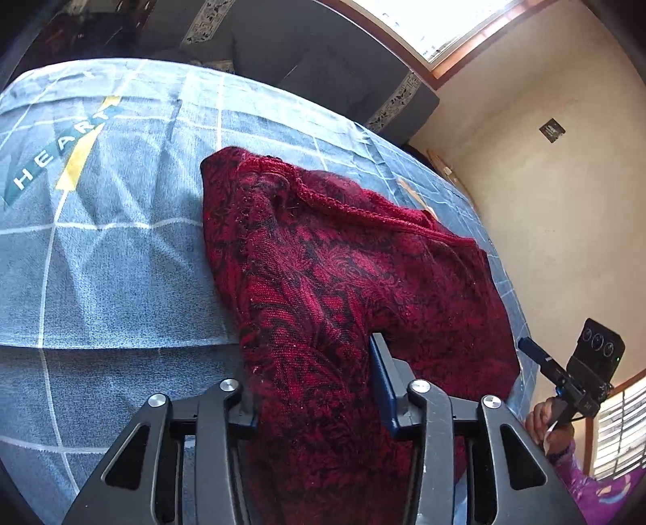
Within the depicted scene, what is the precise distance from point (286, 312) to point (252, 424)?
0.045 meters

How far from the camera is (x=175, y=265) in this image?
4.83 inches

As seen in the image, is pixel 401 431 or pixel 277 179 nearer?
pixel 401 431

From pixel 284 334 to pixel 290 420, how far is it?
33 mm

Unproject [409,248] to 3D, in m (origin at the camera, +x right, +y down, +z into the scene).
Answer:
(0.065, -0.018, 0.180)

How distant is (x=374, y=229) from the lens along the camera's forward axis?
17.4 centimetres

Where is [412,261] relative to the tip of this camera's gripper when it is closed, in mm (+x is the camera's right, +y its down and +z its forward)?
(67, -43, 46)

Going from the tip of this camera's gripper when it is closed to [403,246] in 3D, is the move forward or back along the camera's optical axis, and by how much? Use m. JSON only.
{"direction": "forward", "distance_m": 0.049}

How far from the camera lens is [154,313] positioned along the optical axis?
0.105m

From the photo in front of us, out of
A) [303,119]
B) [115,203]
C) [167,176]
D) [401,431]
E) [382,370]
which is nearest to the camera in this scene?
[401,431]

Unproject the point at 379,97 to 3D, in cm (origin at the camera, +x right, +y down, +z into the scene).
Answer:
(28.9, -90.3, 103.8)

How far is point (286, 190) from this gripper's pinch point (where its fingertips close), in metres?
0.087

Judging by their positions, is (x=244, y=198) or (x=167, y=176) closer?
(x=244, y=198)

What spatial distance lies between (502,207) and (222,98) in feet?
6.264

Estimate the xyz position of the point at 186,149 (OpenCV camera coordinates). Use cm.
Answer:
(-11.3, -10.1, 16.4)

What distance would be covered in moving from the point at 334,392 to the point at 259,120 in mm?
288

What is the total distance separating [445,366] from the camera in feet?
0.534

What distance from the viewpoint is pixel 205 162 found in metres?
0.142

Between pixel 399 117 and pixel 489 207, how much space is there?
98.2 centimetres

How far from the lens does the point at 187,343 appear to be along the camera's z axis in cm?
10.9

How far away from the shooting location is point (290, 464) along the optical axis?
72mm

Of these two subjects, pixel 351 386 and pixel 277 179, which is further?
pixel 277 179

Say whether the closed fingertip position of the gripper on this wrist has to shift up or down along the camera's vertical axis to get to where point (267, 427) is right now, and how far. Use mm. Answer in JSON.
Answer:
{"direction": "down", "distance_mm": 20}

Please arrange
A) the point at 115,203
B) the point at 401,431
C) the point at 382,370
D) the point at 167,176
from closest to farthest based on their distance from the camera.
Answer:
1. the point at 401,431
2. the point at 382,370
3. the point at 115,203
4. the point at 167,176

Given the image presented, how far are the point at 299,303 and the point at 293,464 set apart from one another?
6.6 cm

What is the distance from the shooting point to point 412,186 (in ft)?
1.417

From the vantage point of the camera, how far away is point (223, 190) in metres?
0.130
